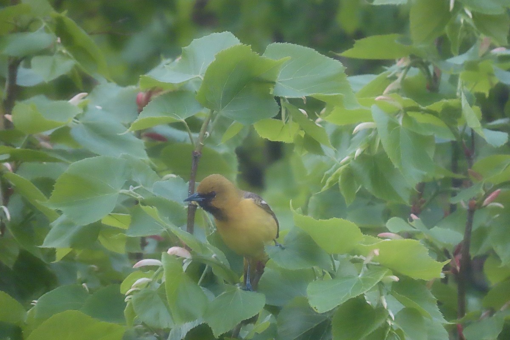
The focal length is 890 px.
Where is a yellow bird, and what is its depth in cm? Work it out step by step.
Location: (239, 222)
Edges: (209, 176), (264, 263)
Size in the image = sqrt((264 - 209)^2 + (263 - 176)^2) = 103 px
Real size ≈ 8.3 cm
Depth = focal length * real size / size in the image = 890 * 8.3 / 103 = 71.7 cm
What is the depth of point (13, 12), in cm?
78.9
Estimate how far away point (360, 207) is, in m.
0.856
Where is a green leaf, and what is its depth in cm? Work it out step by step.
Location: (194, 58)
Edges: (140, 80), (232, 35)
Size in the image = sqrt((232 - 140)^2 + (80 - 35)^2) = 102 px
Real size ≈ 7.4 cm
Depth = focal length * real size / size in the image = 890 * 7.4 / 102 = 64.6 cm
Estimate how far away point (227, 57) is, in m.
0.592
